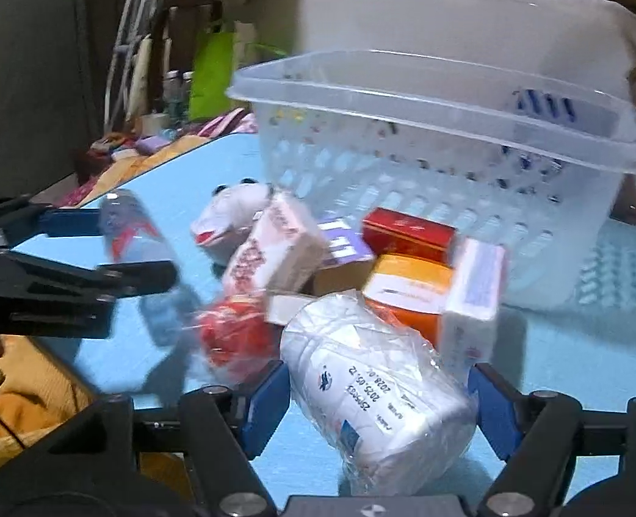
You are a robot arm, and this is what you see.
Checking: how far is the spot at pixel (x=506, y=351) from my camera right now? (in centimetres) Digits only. 25.2
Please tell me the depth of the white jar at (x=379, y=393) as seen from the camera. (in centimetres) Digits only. 11.6
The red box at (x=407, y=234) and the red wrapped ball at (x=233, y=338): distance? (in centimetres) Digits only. 12.3
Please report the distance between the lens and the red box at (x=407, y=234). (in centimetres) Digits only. 27.3
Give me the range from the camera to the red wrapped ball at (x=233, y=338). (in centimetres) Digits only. 22.0
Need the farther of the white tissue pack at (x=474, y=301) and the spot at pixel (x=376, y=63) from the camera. spot at pixel (x=376, y=63)
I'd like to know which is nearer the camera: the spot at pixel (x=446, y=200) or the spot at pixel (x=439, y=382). spot at pixel (x=439, y=382)
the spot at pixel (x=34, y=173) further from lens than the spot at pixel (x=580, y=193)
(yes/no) yes
